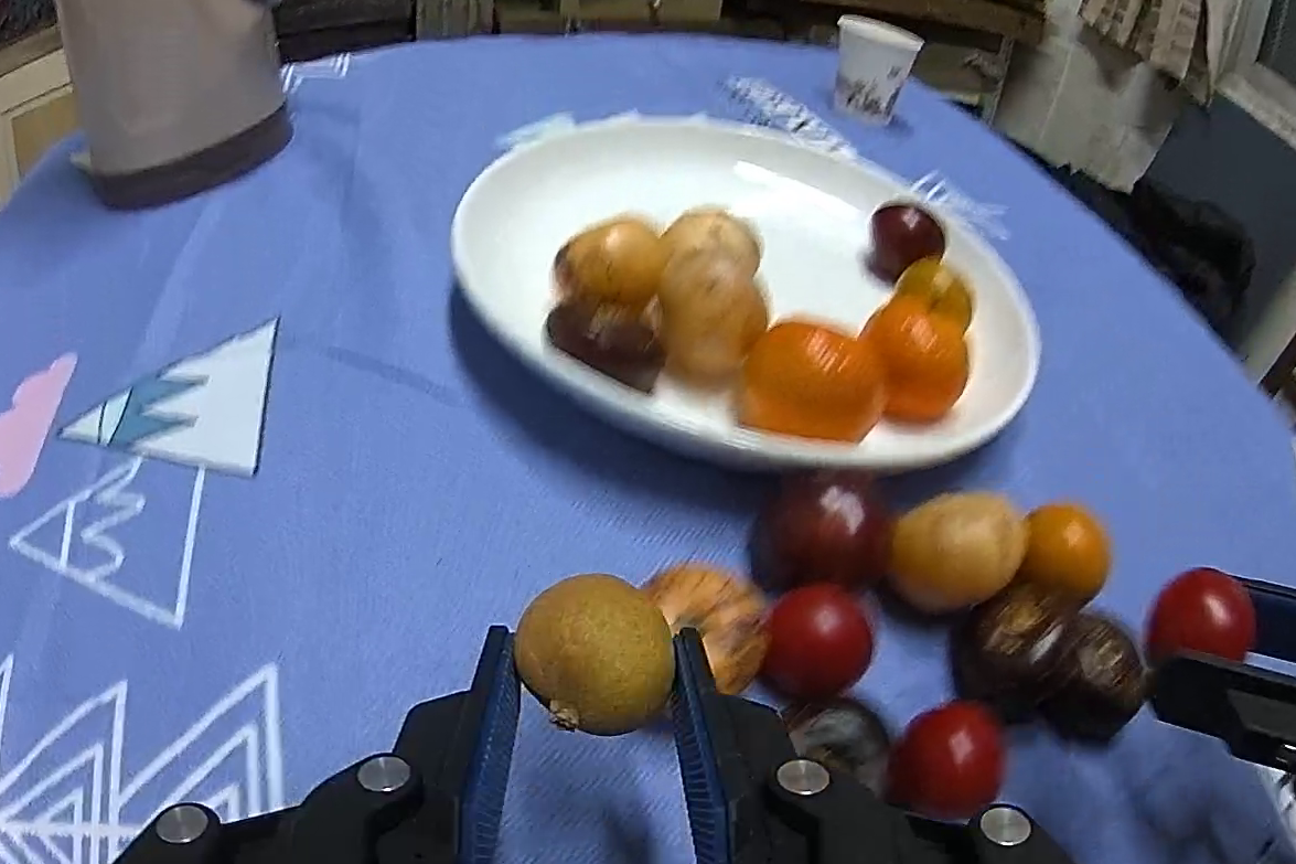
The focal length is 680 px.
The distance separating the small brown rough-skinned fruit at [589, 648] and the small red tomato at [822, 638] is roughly 8 centimetres.
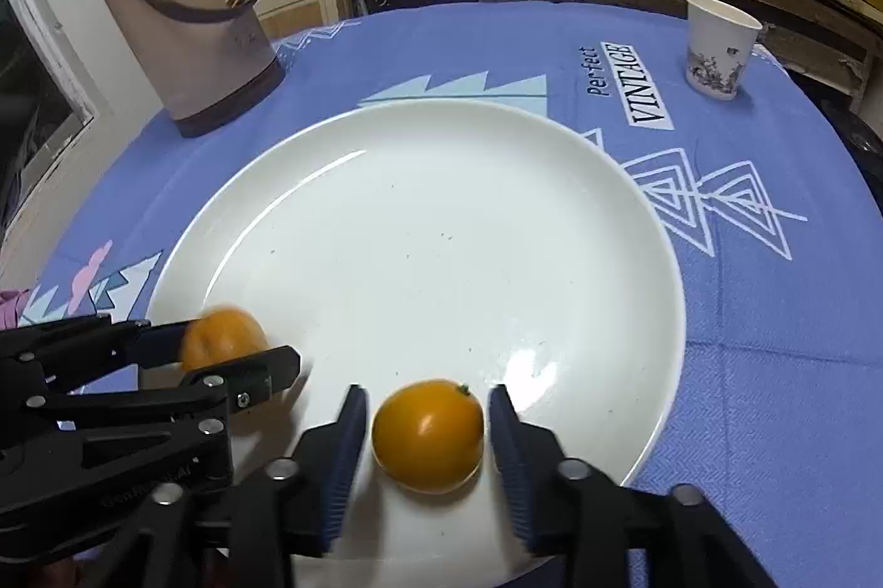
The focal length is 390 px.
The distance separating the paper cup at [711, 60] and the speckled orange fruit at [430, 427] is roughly 35 centimetres.
